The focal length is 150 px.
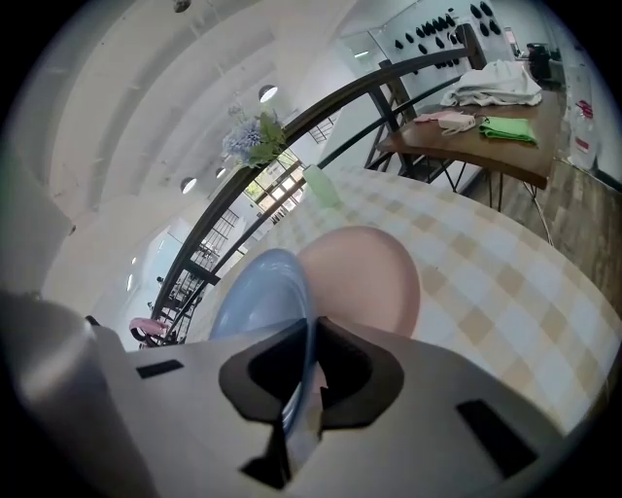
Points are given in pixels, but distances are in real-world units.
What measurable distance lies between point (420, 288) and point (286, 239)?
1.293 feet

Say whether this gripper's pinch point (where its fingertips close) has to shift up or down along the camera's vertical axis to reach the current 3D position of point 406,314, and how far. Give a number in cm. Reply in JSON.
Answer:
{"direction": "down", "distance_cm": 3.0}

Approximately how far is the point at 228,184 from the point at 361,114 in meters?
2.270

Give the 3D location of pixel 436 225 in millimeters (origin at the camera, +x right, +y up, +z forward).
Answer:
(181, 32, 180)

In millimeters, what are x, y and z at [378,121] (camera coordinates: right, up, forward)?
(322, 635, 572)

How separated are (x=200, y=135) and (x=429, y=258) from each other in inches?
244.64

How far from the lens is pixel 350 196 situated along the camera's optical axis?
381 mm

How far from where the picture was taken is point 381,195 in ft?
0.993

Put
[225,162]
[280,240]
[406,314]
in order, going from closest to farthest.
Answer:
1. [406,314]
2. [280,240]
3. [225,162]

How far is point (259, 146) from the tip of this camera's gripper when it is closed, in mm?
294

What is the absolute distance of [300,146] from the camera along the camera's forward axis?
21.391 ft

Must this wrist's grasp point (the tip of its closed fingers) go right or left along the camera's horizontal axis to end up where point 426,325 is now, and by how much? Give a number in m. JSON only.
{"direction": "right", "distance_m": 0.129}

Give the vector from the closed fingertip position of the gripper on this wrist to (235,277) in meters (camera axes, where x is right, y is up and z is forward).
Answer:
(-0.331, -0.079, 0.469)

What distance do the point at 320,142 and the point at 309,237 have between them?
26.657 ft

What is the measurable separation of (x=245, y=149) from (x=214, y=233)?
21.133 ft

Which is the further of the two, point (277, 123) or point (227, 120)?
point (227, 120)

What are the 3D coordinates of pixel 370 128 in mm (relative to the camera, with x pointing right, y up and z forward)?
(277, 584, 586)

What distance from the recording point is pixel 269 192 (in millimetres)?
7484

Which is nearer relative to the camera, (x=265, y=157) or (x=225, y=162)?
(x=265, y=157)

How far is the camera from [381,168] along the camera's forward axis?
2.152 m

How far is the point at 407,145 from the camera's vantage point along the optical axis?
38.8 cm

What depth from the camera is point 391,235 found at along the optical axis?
225 mm

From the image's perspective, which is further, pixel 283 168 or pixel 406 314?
pixel 283 168

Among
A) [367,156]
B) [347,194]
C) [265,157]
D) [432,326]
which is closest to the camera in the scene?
[432,326]

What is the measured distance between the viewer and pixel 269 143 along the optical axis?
252mm

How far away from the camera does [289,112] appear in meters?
4.960

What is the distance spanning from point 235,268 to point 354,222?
1.913 feet
